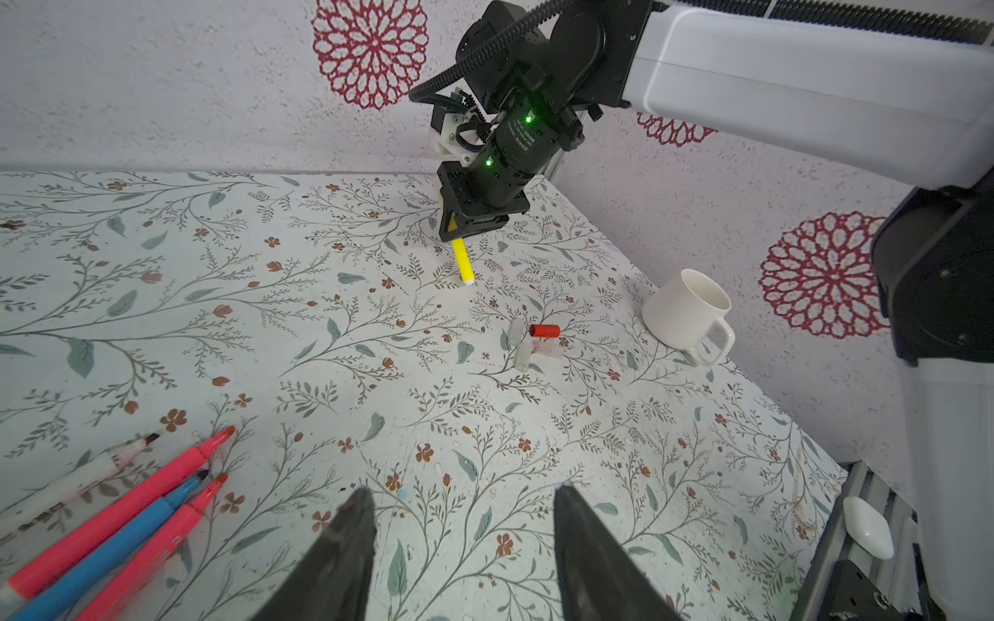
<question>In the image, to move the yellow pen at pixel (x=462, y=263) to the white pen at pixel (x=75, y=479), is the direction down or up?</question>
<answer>Down</answer>
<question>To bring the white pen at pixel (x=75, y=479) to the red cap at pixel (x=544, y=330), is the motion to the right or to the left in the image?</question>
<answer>Right</answer>
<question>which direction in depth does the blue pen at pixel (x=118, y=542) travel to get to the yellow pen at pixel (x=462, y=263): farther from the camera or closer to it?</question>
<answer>Farther</answer>
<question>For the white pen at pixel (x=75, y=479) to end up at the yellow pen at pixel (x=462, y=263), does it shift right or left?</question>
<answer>Right</answer>
